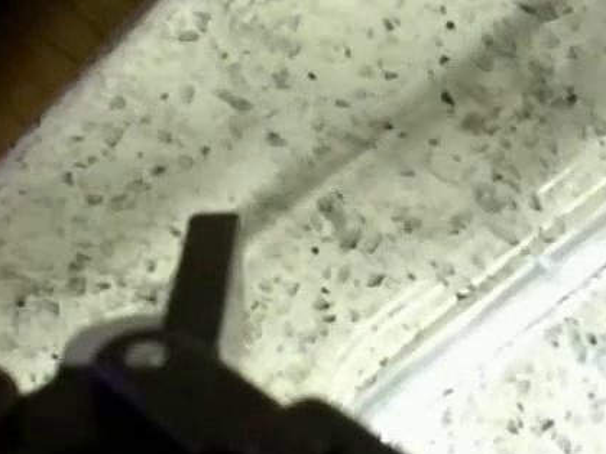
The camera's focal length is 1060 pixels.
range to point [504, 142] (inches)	9.2
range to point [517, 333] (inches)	9.2
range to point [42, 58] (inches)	43.1
